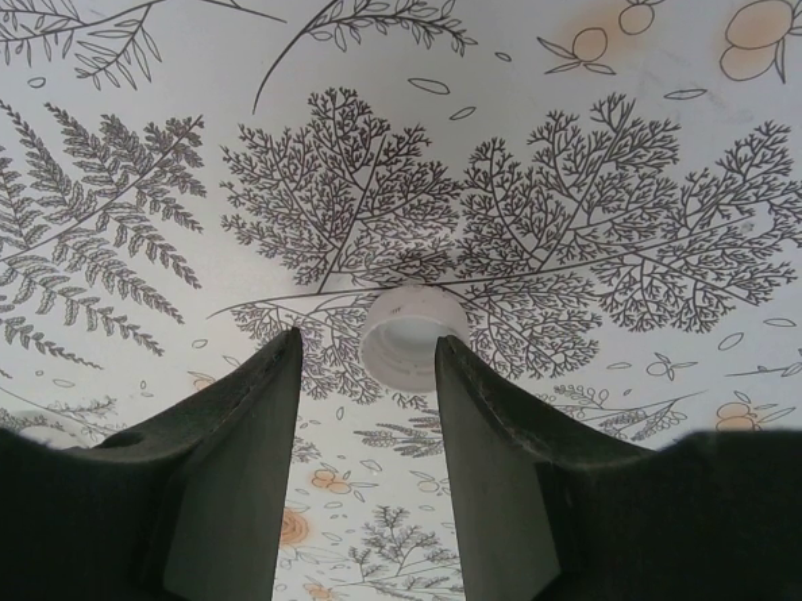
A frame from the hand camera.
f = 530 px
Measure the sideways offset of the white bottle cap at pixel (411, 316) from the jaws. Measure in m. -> 0.012 m right.
